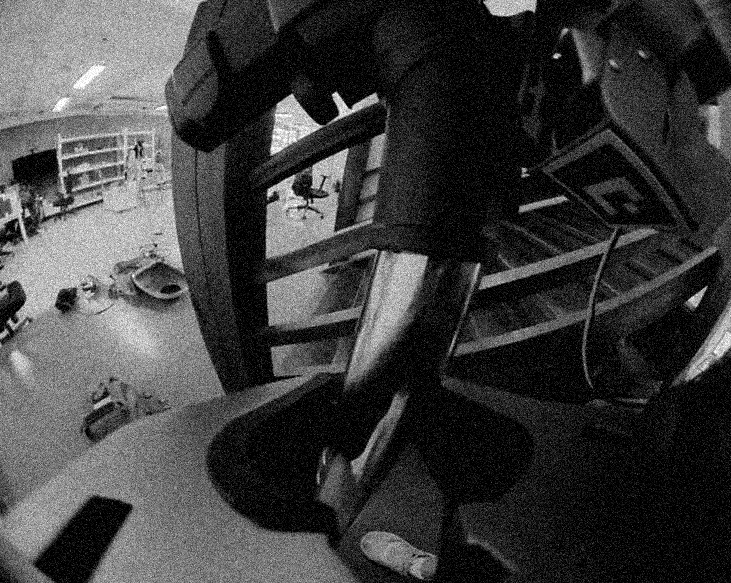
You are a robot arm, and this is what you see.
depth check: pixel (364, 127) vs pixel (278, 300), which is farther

Pixel (278, 300).

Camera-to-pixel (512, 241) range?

1255 millimeters.

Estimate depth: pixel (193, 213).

334 millimeters.

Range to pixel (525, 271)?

365 millimeters.

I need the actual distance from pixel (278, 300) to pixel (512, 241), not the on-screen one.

1748 millimeters.

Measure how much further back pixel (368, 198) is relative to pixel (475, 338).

1026 millimeters.

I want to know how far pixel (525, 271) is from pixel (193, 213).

692 millimeters.

